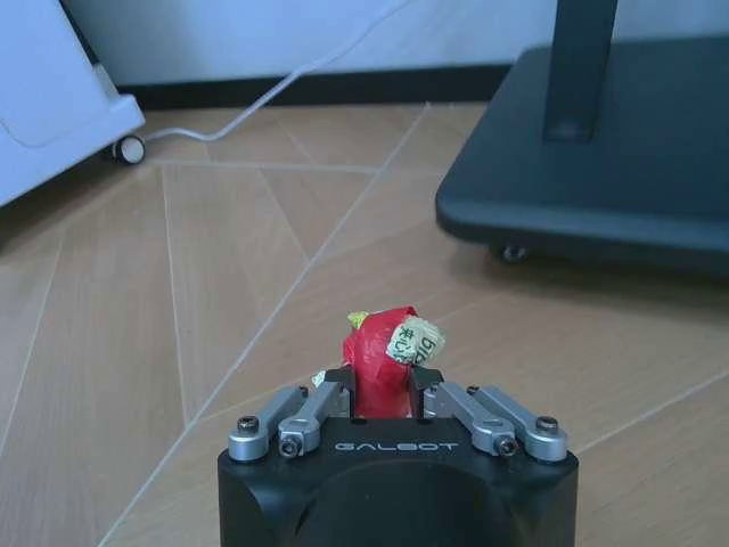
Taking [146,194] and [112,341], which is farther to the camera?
[146,194]

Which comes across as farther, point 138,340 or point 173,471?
point 138,340

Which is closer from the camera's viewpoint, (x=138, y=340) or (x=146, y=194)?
(x=138, y=340)

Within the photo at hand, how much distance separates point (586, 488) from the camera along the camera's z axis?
250 millimetres

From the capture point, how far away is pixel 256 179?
0.641 meters

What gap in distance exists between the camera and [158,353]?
39.6 centimetres

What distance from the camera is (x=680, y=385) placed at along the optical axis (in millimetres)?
288

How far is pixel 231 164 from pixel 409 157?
28.2 cm

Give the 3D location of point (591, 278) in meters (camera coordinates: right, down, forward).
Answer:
(0.196, 0.002, 0.375)

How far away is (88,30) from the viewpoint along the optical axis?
36.77 inches

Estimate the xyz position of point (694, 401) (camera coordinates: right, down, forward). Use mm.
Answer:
(210, 79, 278)

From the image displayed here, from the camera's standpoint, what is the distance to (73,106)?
0.640m

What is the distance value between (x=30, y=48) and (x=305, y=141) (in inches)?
14.95

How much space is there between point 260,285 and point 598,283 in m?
0.308

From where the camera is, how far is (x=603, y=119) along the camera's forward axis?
40.7 cm

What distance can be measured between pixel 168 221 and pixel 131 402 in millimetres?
296

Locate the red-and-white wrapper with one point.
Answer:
(382,356)

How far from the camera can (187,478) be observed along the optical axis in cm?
29.7
